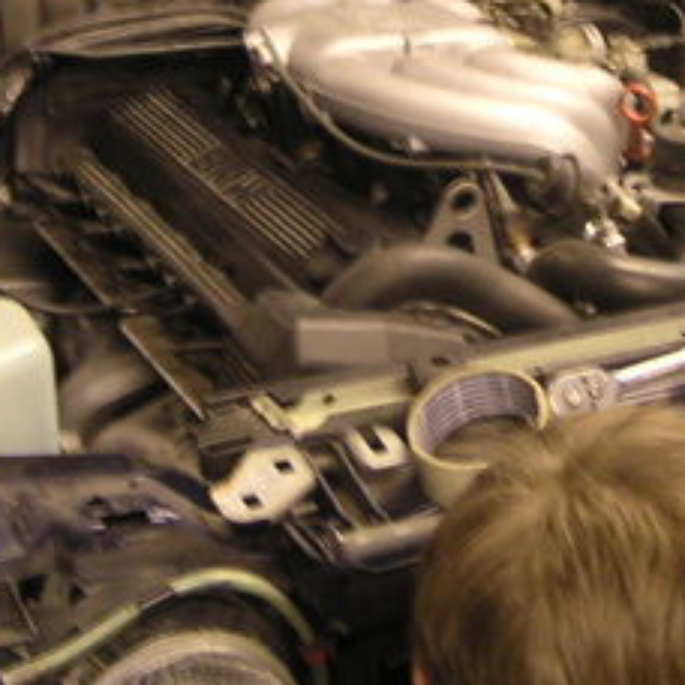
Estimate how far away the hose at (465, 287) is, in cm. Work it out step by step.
Endpoints: (332, 280), (579, 319)
Actual size ≈ 19.3 cm
Size in pixels = sqrt((579 - 332)^2 + (319 - 280)^2) = 250 px
Focal length ≈ 2110 px
Depth = focal length * actual size / size in pixels = 2110 * 19.3 / 250 = 162.9 cm
